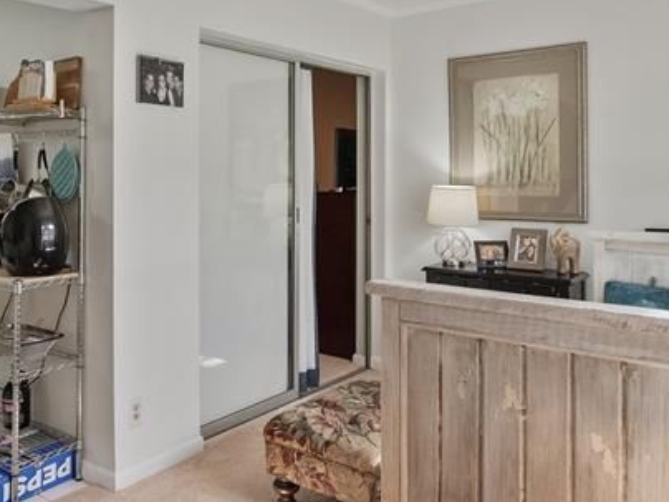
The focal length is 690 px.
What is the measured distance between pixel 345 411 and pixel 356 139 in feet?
8.43

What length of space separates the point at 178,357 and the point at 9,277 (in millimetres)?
897

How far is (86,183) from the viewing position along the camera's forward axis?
2909 mm

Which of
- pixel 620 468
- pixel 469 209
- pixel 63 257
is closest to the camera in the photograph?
pixel 620 468

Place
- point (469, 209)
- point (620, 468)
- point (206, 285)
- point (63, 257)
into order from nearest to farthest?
point (620, 468) → point (63, 257) → point (206, 285) → point (469, 209)

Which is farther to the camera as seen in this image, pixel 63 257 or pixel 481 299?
pixel 63 257

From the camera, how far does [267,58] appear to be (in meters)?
3.95

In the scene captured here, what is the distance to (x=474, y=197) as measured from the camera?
443 centimetres

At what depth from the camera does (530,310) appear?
4.63ft

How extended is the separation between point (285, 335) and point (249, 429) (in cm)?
68

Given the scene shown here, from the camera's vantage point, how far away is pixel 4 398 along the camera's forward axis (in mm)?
3141

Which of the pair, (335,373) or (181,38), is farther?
(335,373)

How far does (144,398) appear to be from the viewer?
3094mm

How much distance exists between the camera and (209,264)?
367 cm

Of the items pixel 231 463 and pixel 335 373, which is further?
pixel 335 373

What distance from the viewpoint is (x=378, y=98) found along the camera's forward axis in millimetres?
4906

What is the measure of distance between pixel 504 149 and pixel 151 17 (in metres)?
2.53

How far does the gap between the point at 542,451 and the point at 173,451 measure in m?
2.26

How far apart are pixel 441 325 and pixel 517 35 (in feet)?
11.4

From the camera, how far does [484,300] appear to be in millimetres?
1463

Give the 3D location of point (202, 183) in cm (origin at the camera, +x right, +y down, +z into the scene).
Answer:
(-72, -37, 357)

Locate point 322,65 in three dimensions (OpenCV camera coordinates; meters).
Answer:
(-0.11, -1.20, 4.35)

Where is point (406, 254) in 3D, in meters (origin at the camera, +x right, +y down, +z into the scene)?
(0.45, 0.00, 4.99)
